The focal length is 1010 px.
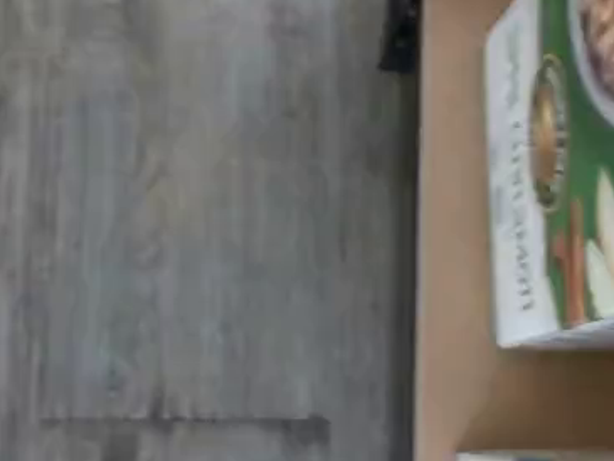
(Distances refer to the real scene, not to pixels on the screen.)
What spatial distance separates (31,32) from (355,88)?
6.32 inches

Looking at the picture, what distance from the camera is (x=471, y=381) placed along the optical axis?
0.391 m

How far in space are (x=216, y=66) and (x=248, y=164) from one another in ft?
0.170

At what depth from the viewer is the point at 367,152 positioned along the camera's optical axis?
1.613 feet

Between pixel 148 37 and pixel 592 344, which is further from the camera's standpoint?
pixel 148 37

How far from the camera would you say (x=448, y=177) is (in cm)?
41.0

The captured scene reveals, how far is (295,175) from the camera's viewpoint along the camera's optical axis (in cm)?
48.7

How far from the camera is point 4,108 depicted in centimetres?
48.8

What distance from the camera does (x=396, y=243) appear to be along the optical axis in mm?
483

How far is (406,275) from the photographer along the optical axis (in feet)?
1.512

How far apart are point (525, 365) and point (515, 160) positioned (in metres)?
0.084

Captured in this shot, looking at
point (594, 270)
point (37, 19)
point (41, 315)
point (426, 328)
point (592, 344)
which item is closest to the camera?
point (594, 270)

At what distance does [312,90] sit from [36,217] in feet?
0.478

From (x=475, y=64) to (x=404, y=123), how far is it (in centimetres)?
8.0

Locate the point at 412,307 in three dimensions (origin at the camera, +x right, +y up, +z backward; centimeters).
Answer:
(4.3, -3.1, -41.4)

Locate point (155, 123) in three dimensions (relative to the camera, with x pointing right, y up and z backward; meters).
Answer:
(-0.073, 0.052, -0.489)

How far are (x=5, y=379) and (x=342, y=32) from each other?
0.756 feet

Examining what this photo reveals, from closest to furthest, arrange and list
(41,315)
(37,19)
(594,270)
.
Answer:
(594,270) → (41,315) → (37,19)

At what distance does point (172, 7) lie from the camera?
503 mm

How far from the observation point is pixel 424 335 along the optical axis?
1.297 ft

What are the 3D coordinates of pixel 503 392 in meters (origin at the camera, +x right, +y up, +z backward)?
(0.076, -0.062, -0.390)

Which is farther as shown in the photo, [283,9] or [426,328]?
[283,9]

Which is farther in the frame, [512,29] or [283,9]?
[283,9]
